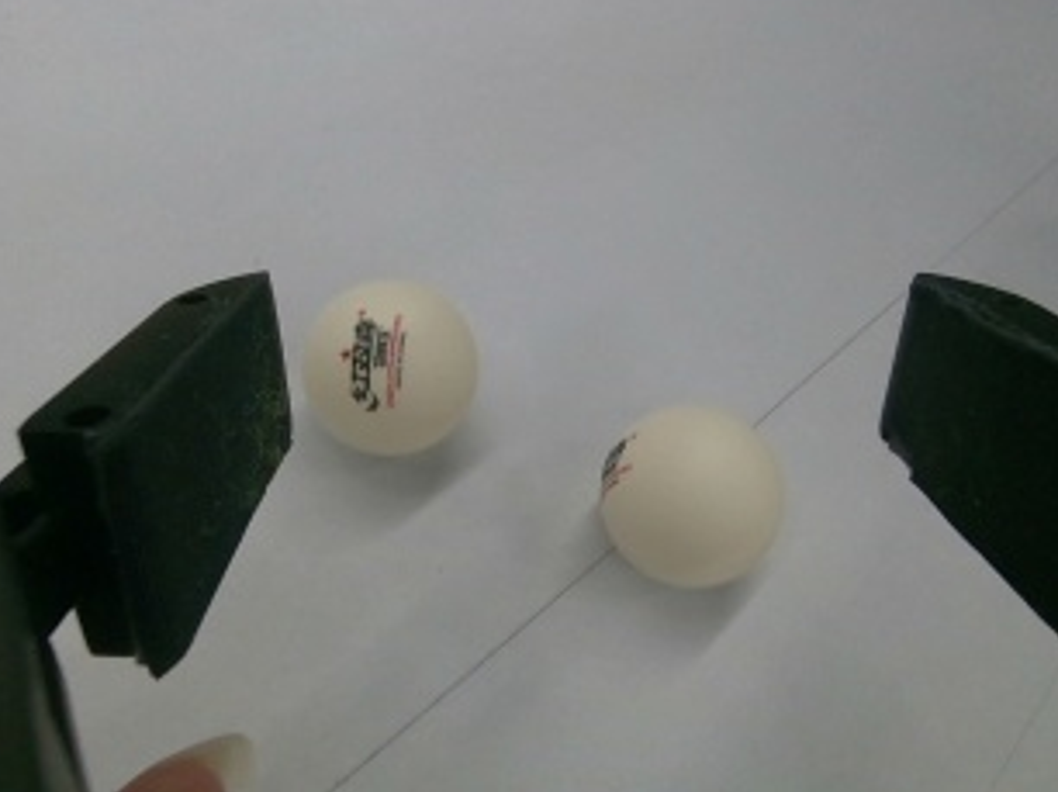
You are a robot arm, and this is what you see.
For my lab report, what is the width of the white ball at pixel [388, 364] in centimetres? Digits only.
3.7
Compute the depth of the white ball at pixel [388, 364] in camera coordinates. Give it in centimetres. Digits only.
15.3
